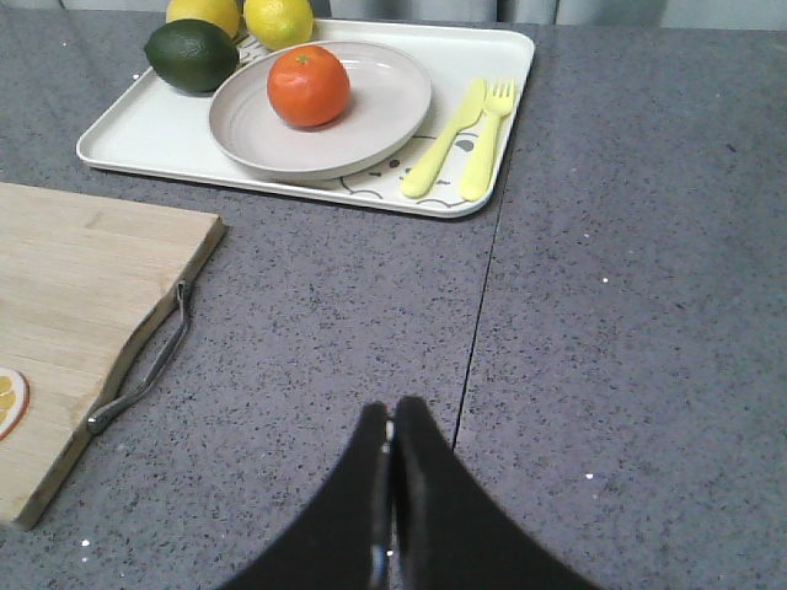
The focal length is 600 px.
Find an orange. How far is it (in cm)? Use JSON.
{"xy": [308, 79], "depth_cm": 50.3}
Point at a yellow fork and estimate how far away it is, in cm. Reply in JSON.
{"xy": [474, 184], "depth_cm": 46.7}
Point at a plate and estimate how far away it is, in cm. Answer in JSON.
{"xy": [389, 85], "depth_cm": 58.2}
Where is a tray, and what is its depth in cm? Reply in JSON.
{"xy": [154, 132], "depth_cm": 56.8}
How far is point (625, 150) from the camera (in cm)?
49.2
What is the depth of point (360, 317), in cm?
40.6
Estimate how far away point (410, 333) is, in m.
0.394
